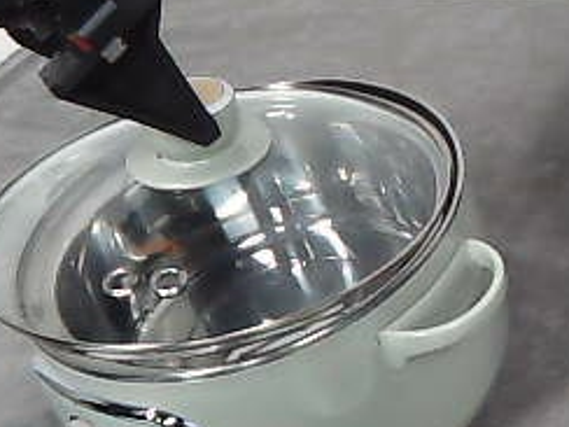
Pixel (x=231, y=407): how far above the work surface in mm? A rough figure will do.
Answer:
About 115 millimeters.
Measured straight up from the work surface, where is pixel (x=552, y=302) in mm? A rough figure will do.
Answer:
About 0 millimeters.
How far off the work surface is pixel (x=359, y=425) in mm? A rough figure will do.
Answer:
About 79 millimeters.
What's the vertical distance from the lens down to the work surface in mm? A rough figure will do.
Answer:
About 438 millimeters.
